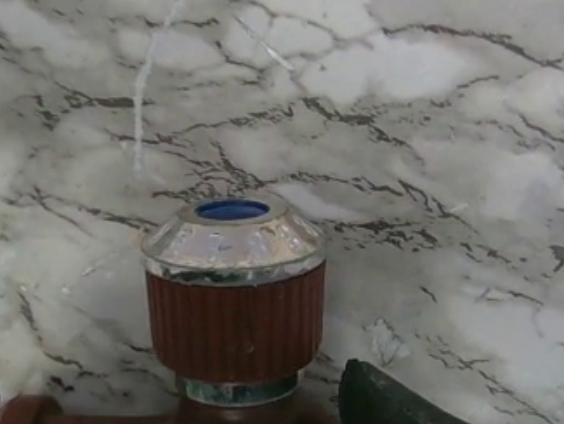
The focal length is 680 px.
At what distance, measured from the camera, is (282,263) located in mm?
131

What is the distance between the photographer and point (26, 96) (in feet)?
0.53

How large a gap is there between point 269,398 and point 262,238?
1.38 inches

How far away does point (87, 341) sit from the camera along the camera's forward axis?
168mm

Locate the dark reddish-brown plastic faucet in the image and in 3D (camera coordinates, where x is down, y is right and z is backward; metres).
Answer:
(219, 391), at (0.037, -0.013, -0.138)

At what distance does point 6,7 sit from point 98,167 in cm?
4.3

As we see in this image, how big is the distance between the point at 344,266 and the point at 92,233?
0.203 feet

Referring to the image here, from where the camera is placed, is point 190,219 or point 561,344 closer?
point 190,219

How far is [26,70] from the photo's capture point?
0.16 meters

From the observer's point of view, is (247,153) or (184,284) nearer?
(184,284)

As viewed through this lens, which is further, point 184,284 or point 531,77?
point 531,77

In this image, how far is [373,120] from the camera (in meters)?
0.16

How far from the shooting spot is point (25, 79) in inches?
6.38

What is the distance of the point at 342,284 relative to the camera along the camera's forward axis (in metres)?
0.16

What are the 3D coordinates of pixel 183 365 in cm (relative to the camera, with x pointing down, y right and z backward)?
(3.2, -2.0, -13.7)

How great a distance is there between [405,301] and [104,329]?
0.07 meters

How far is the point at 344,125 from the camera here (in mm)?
159

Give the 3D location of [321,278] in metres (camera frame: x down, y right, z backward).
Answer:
(0.014, 0.008, -0.142)
